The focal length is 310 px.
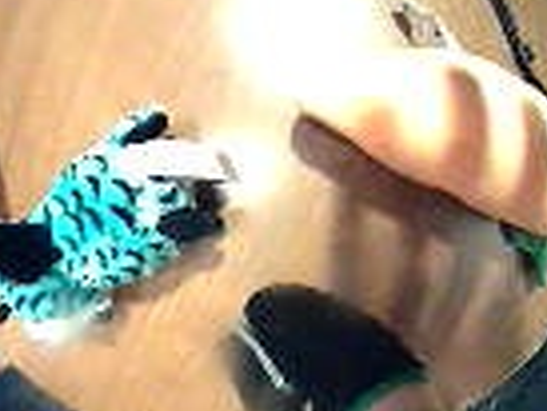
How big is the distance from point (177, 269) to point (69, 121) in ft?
0.429

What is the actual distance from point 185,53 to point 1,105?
17.0 centimetres

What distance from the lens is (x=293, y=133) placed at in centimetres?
17.1

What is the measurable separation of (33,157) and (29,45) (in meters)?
0.095

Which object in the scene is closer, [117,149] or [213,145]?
[117,149]

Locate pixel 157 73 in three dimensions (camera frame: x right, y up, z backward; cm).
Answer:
(-6.3, 8.3, -17.6)

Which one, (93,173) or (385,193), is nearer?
(93,173)

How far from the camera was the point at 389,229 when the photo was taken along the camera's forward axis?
168 mm

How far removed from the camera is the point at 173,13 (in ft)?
0.563

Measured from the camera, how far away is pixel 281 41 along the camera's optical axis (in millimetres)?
167

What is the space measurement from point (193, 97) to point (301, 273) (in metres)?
0.116

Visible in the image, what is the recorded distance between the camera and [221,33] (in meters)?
0.170

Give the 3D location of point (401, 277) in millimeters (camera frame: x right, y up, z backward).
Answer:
(70, -35, -169)

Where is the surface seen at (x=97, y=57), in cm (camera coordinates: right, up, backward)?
(-10.7, 10.6, -17.9)

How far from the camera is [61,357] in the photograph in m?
0.205

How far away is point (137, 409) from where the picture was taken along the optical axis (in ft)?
0.649

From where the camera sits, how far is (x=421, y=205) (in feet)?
0.541

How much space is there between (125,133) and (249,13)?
102 millimetres

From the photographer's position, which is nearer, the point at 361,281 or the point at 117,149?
the point at 117,149

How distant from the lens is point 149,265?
13.5cm

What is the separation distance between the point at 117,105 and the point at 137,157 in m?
0.088
